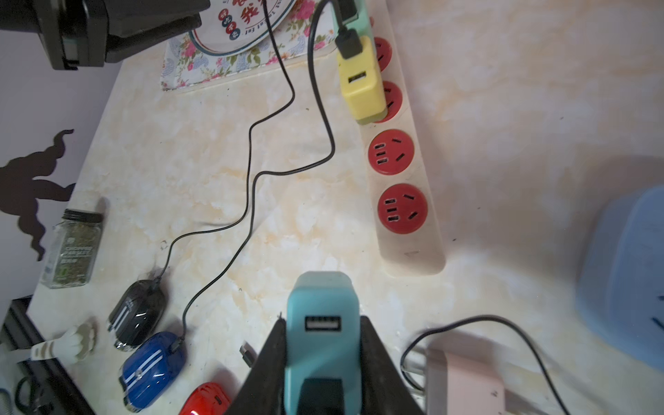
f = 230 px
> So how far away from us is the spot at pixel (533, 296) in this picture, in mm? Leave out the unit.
167
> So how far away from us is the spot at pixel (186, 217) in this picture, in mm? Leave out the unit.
313
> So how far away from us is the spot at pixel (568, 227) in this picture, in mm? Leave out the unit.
167
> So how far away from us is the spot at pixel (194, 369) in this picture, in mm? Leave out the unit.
264
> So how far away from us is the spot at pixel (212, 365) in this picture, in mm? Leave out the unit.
257
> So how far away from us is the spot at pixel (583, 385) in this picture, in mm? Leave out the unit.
150
